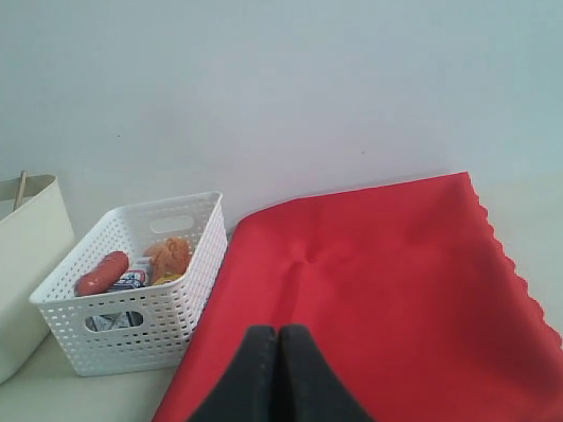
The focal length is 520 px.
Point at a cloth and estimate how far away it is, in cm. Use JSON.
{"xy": [416, 306], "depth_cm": 47.6}
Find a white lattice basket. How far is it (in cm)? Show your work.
Pixel: (171, 308)
Edge pixels: (31, 303), (215, 275)
Span in the image = √((215 − 31)² + (303 − 275)²) = 186 px
Real span ≈ 17.2 cm
Distance from the camera = focal length × real span / span in the image = 520 × 17.2 / 186 = 48.1 cm
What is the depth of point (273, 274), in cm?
57.8
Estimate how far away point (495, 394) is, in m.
0.350
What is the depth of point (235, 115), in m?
0.666
